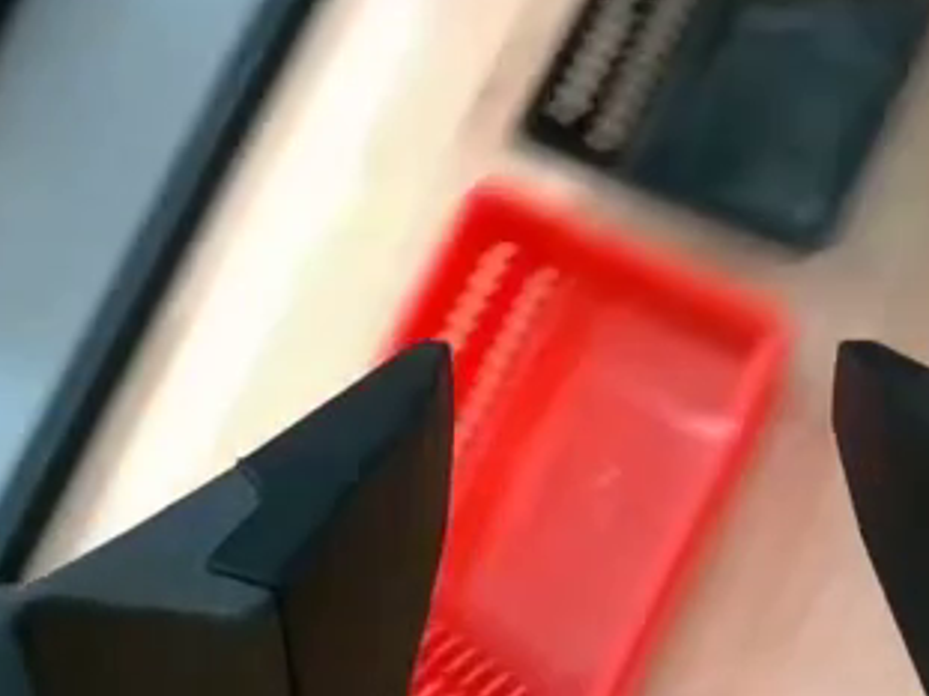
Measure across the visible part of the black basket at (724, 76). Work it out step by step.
Physical span ≈ 10.8 cm
Edge pixels: (585, 9), (876, 134)
Span in pixels = sqrt((876 - 585)^2 + (134 - 9)^2) = 317 px
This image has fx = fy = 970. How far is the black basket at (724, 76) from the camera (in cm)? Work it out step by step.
Distance = focal length * physical span / span in pixels = 970 * 10.8 / 317 = 33.0 cm
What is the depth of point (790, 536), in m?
0.30
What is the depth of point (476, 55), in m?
0.41
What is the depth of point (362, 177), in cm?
42.2
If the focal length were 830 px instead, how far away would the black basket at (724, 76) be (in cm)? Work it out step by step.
Distance = focal length * physical span / span in pixels = 830 * 10.8 / 317 = 28.3 cm
